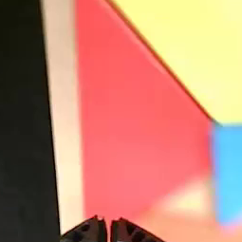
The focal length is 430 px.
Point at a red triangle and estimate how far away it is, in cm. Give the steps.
Position in the image: (130, 133)
Opposite edges: (79, 95), (186, 91)
Span in pixels = √((186 − 79)² + (95 − 91)²) = 107 px
Real span ≈ 3.2 cm
Distance = focal length × real span ÷ span in pixels = 430 × 3.2 ÷ 107 = 12.9 cm
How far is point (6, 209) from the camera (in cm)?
16.8
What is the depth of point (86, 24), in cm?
11.8
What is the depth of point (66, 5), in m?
0.116
